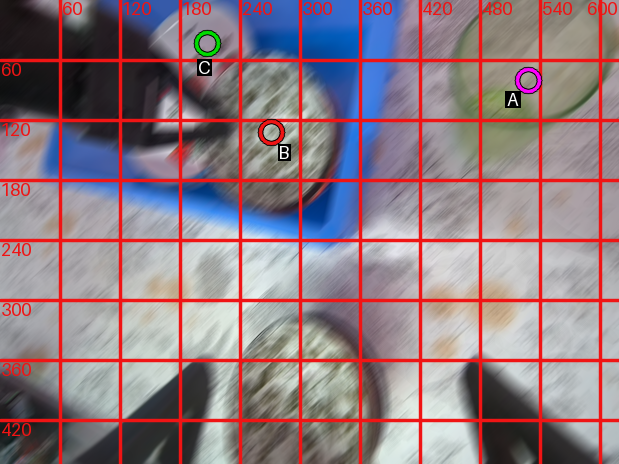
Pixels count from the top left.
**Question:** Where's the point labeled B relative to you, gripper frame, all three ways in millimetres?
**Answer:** Left: 61 mm, then up: 49 mm, then forward: 204 mm

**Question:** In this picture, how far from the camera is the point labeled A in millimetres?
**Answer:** 222 mm

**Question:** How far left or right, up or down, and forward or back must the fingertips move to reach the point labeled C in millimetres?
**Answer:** Left: 153 mm, then up: 130 mm, then forward: 314 mm

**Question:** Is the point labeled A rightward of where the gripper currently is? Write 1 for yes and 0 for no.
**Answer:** 1

